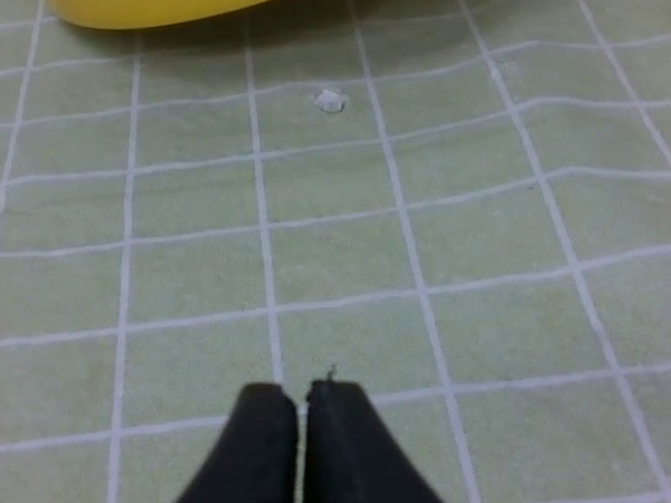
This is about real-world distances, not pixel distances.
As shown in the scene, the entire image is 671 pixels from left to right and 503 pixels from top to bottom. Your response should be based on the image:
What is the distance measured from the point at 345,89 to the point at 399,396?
0.152 meters

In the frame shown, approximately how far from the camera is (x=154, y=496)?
10.78 inches

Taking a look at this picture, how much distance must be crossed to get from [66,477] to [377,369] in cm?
9.4

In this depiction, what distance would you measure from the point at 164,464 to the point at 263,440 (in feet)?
0.627

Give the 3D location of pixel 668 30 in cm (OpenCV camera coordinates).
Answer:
(13.4, -9.0, 41.4)

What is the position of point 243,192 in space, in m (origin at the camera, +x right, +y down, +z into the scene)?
(-0.033, -0.021, 0.361)

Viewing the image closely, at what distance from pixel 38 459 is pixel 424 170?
165mm

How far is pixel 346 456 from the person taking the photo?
0.096 meters

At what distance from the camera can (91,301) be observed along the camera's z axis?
1.072 ft

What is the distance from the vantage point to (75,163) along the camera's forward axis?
0.379 m

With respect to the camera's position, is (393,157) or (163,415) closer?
(163,415)

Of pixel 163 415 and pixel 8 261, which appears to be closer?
pixel 163 415

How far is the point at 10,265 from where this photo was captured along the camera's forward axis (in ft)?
1.118

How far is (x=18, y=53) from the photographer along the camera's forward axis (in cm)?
43.6

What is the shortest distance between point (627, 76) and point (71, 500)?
0.258 m

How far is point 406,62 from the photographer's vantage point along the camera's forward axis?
412 millimetres

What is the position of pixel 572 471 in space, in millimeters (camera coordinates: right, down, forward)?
(62, 57, 272)

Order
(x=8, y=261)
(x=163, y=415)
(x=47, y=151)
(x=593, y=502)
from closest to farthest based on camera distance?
(x=593, y=502)
(x=163, y=415)
(x=8, y=261)
(x=47, y=151)

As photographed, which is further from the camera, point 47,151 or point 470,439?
point 47,151

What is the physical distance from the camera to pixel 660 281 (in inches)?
12.44

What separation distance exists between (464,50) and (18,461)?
9.40 inches

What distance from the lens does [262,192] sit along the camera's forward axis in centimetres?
36.0

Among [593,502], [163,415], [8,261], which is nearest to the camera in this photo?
[593,502]
